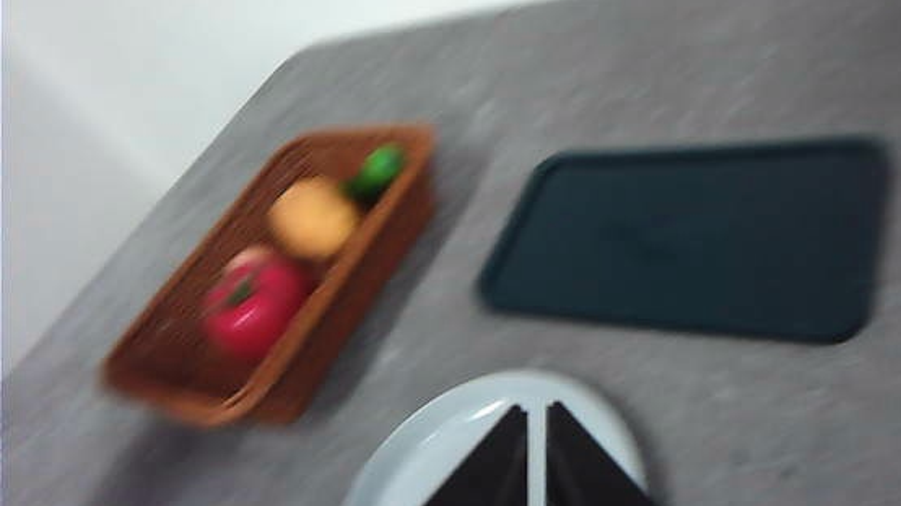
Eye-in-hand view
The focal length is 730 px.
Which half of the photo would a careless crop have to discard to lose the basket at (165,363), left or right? Left.
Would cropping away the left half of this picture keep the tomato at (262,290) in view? No.
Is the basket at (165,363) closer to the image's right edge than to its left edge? No.
